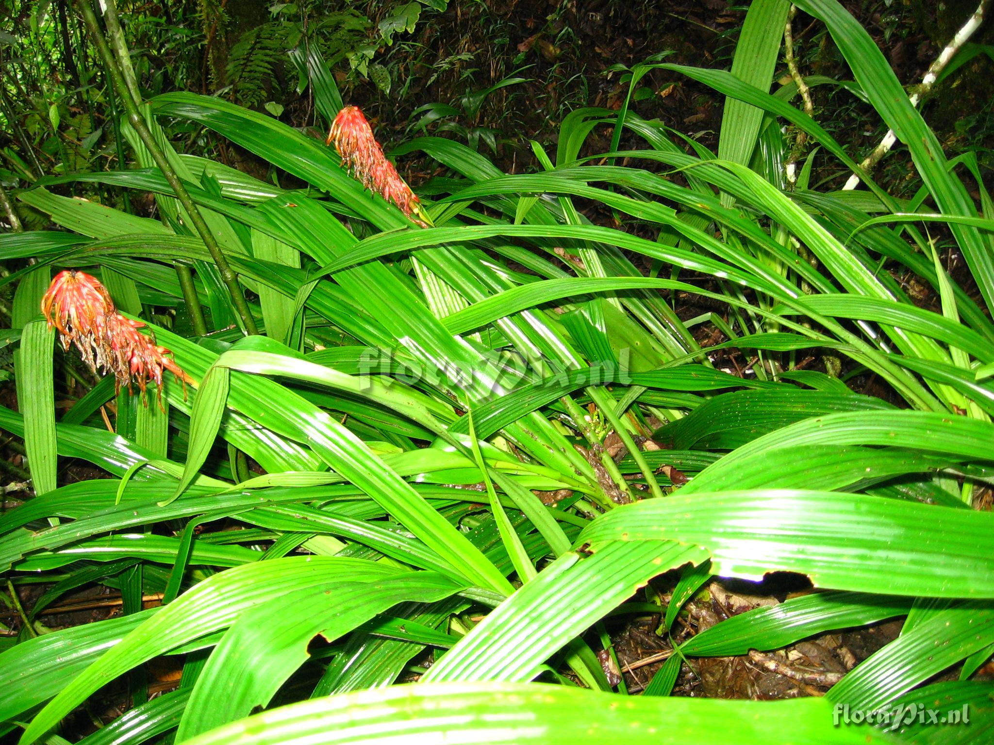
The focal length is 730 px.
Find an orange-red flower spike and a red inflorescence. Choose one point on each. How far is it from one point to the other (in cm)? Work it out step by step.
Orange-red flower spike: pixel (372, 163), depth: about 85.3 cm
Red inflorescence: pixel (106, 333), depth: about 62.8 cm
Difference across the image: about 28.5 cm
Depth difference = 85.3 - 62.8 = 22.5 cm
Total distance = sqrt(difference across the image^2 + depth difference^2) = sqrt(28.5^2 + 22.5^2) = 36.3 cm
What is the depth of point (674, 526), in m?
0.521
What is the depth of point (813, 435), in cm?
60.2
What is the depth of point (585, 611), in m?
0.520
